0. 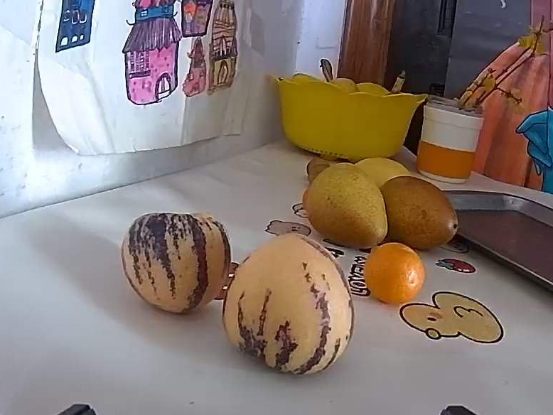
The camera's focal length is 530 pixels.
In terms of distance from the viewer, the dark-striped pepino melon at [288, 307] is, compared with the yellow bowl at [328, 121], closer.
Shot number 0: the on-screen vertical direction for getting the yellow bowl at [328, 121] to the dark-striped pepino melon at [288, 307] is down
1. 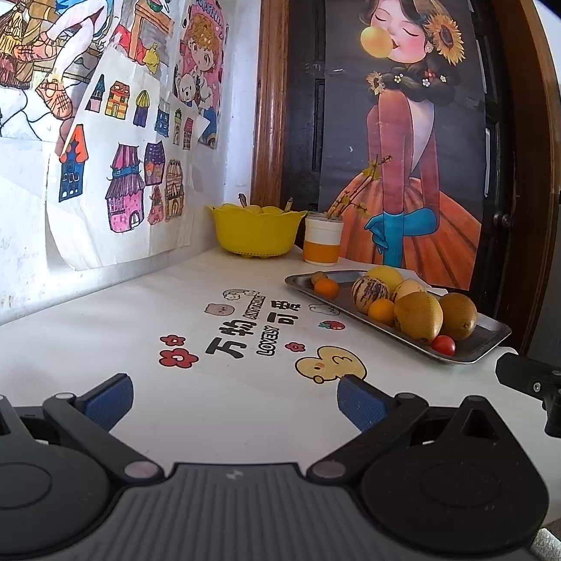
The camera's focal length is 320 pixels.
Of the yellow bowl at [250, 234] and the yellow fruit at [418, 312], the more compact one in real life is the yellow fruit.
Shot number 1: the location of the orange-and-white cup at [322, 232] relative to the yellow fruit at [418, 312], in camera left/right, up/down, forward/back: 0.003 m left, 0.146 m up and 0.341 m forward
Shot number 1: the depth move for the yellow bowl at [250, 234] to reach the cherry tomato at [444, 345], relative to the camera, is closer
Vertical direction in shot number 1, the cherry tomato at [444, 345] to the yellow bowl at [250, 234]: up.
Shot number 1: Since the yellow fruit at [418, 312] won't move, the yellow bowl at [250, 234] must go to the right in the image to meet it.
